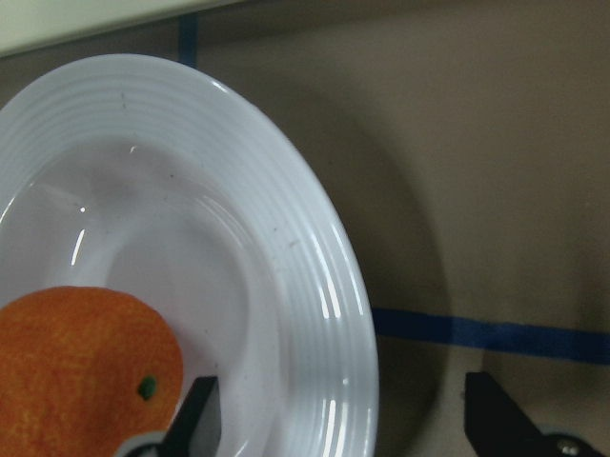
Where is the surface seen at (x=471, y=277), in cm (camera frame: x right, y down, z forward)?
(5.4, 1.7, 14.7)

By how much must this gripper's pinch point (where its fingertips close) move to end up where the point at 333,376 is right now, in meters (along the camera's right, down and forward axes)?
(-0.004, -0.013, -0.023)

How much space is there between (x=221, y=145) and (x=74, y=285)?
11.8cm

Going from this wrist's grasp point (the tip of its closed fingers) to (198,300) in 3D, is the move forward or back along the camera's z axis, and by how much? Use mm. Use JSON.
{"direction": "forward", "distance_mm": 27}

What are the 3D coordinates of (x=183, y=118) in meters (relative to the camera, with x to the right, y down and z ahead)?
(-0.045, -0.038, 0.155)

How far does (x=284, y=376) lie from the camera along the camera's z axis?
0.486ft

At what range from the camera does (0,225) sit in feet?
0.672

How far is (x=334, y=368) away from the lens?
0.447ft

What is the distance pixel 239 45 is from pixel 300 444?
0.498ft

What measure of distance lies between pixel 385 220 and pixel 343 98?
47 millimetres

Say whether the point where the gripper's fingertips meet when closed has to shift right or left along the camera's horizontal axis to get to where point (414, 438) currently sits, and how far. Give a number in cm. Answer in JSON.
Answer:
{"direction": "right", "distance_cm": 2.6}

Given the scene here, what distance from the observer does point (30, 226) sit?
204 millimetres

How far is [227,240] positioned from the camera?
17.2 centimetres

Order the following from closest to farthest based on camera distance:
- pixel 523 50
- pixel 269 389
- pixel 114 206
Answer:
pixel 523 50
pixel 269 389
pixel 114 206

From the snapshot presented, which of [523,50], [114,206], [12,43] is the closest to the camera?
[523,50]

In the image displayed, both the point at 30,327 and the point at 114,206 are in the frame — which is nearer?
the point at 30,327

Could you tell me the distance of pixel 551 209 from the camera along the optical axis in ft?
0.449

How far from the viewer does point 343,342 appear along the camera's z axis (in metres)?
0.134

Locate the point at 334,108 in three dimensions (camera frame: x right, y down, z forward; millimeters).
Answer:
(9, -44, 164)

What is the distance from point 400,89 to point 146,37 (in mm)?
120

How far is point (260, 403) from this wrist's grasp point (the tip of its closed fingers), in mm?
32

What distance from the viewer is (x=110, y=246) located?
20.3cm

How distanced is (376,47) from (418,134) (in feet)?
0.116

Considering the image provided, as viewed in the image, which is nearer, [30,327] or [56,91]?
[30,327]

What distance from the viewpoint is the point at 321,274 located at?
13.5cm

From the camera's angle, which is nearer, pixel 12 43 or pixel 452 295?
pixel 452 295

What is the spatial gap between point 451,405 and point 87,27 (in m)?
0.228
